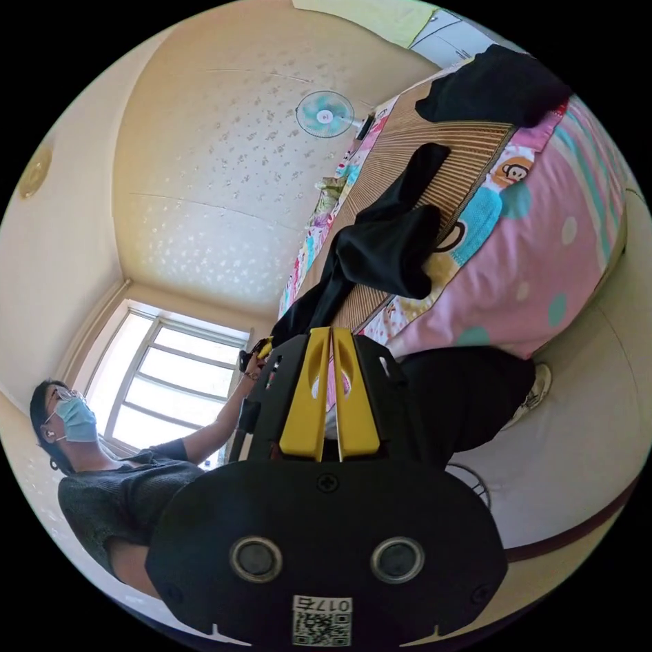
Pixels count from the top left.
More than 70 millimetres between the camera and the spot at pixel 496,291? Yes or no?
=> Yes.
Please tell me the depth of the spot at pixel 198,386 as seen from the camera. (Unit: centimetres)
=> About 178.8 centimetres.
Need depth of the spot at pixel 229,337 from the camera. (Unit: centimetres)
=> About 229.1 centimetres.
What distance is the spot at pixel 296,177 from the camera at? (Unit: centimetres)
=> About 126.3 centimetres.
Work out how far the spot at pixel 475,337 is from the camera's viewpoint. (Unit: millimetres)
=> About 181 millimetres.
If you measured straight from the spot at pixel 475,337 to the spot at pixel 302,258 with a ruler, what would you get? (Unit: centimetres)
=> About 151.6 centimetres.
